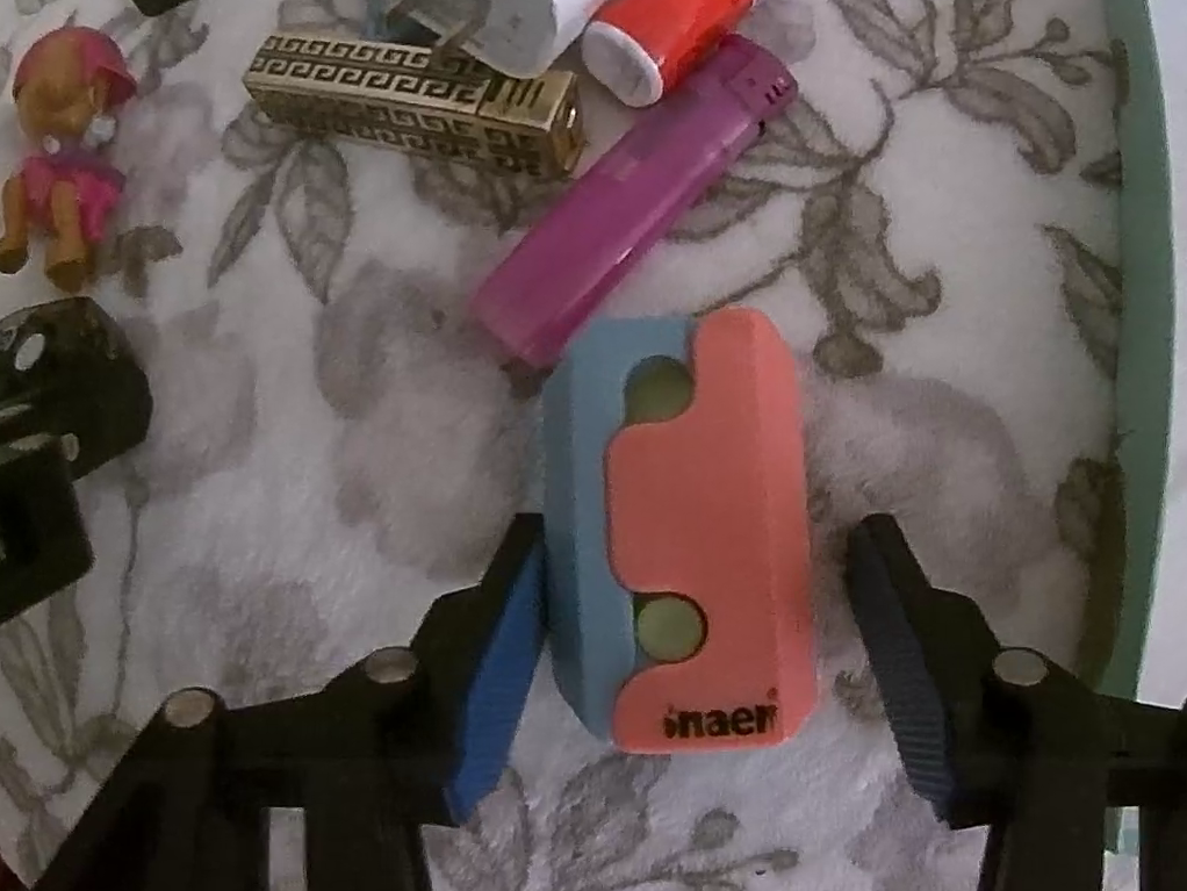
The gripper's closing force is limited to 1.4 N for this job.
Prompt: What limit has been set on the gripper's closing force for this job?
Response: The closing force is limited to 1.4 N.

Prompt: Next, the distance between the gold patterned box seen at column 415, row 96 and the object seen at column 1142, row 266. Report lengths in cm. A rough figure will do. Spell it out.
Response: fifteen centimetres

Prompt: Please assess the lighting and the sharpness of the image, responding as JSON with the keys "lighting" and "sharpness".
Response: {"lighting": "dim", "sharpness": "slightly soft"}

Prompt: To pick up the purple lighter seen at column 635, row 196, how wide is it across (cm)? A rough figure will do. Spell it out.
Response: two centimetres

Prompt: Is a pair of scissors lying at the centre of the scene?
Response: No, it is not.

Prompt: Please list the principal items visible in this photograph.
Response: Two-tone sharpener-like object, lighter, gold patterned case, small doll, red-and-white item, black objects, floral fabric, gripper

